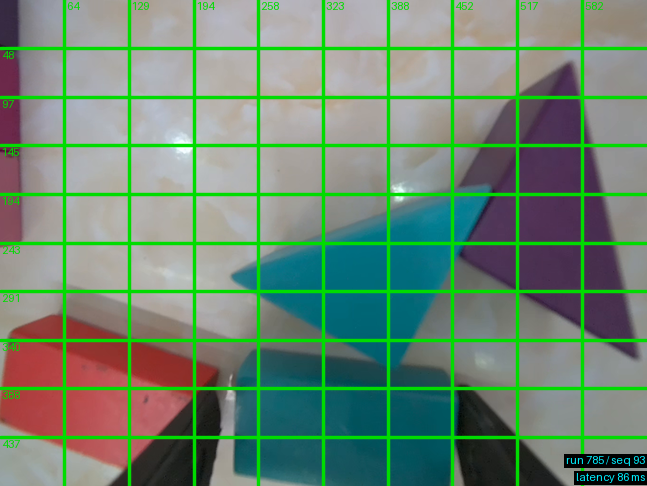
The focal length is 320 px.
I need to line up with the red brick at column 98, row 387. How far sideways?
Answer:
7.0 centimeters to the left
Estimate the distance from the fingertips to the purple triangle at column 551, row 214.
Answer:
7.5 centimeters
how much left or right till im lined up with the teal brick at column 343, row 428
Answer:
0.2 centimeters to the right
